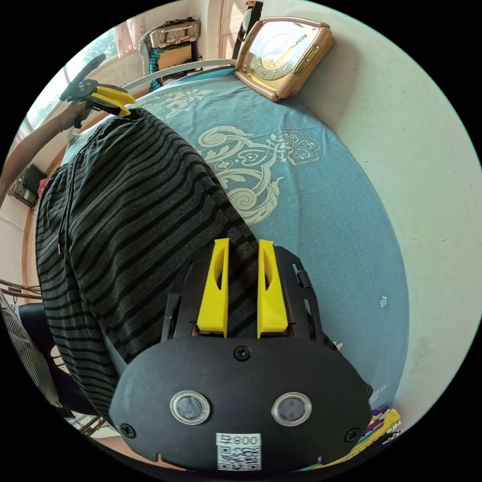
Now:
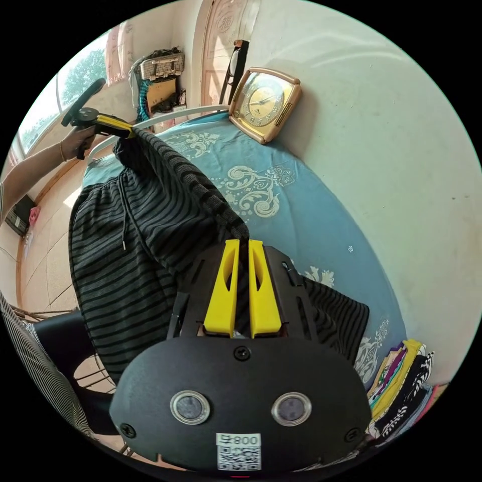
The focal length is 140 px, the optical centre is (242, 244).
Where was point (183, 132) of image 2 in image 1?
[167, 91]
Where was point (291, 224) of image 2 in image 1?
[293, 243]
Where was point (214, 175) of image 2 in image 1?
hidden
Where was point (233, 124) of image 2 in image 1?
[238, 79]
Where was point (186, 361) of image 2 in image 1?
on the gripper
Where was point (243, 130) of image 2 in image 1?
[251, 85]
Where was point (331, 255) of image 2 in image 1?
[350, 312]
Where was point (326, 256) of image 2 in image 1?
[342, 313]
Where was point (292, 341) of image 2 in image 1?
on the gripper
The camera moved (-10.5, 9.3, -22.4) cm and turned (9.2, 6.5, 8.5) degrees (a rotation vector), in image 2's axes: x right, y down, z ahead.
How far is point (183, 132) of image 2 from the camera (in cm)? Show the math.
Same point in image 1: (167, 91)
Lens distortion: too large to triangulate
Depth ≈ 58.2 cm
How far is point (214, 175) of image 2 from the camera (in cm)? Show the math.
Same point in image 1: hidden, so can't triangulate
Depth ≈ 48.9 cm
